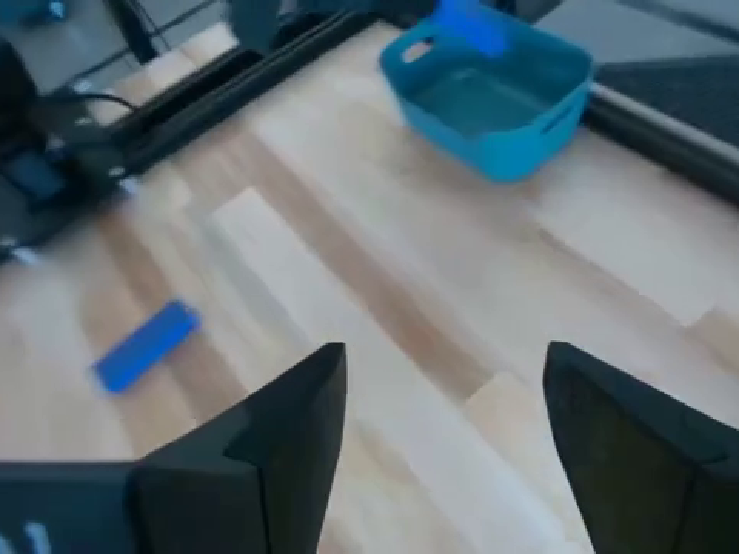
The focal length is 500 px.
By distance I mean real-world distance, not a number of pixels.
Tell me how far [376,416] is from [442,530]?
7.4cm

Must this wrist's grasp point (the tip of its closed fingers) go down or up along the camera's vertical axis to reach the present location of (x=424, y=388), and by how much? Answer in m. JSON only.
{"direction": "down", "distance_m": 0.049}

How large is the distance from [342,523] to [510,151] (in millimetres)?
260

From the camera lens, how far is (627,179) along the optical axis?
35.0 centimetres

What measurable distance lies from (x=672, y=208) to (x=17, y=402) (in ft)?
1.61

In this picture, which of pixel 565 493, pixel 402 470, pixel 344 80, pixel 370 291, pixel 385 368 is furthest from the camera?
pixel 344 80

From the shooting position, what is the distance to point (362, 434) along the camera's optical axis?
0.30 metres

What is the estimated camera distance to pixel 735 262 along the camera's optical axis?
0.967ft

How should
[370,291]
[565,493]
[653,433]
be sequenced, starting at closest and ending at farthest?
[653,433]
[565,493]
[370,291]

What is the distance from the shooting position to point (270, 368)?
34.1cm

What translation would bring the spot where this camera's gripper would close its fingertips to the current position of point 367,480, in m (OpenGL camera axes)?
(-0.018, -0.096, -0.174)

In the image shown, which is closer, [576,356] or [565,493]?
[576,356]

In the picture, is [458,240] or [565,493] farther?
[458,240]

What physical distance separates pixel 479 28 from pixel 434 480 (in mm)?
359

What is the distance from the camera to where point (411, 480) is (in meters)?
0.28

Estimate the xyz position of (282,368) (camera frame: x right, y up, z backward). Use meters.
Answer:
(-0.058, -0.062, -0.338)

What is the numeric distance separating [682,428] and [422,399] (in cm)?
24.2

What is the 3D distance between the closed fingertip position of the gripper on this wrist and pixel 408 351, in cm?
21.4

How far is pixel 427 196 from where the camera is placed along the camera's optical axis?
391 mm

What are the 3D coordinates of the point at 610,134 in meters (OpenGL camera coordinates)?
(0.187, 0.110, -0.375)

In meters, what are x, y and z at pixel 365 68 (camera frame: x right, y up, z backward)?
(-0.003, 0.212, -0.508)

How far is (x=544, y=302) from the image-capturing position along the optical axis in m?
0.31

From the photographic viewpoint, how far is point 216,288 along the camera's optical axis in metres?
0.39

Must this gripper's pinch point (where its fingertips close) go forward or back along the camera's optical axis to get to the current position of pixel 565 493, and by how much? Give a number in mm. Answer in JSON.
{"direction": "forward", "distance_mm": 143}

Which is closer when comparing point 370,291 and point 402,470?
point 402,470

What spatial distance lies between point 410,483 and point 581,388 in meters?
0.21

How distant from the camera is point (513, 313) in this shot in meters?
0.32
